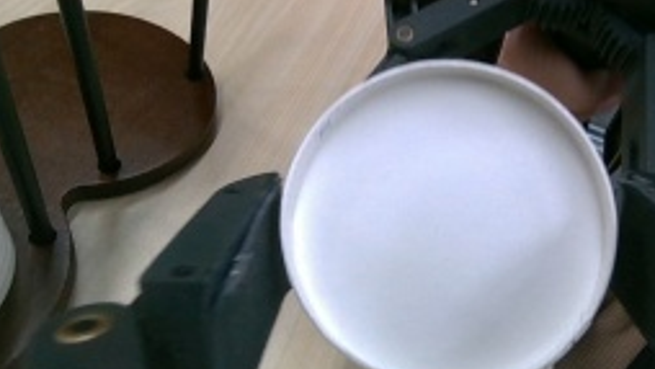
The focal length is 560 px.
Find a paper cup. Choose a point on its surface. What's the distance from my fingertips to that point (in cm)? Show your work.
Where the fingertips would meet: pixel (445, 212), depth ~ 11.4 cm
Paper cup: pixel (447, 215), depth ~ 9.6 cm
Ahead = object depth - fingertip depth = 9.6 - 11.4 = -1.8 cm
Right of the fingertips ~ -0.1 cm
Down from the fingertips ~ -0.1 cm
Straight-line distance = sqrt(ahead**2 + right**2 + down**2) = sqrt((-1.8)**2 + (-0.1)**2 + (-0.1)**2) = 1.8 cm
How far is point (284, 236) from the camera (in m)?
0.094
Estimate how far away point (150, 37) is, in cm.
27.3
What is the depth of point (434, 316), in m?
0.093
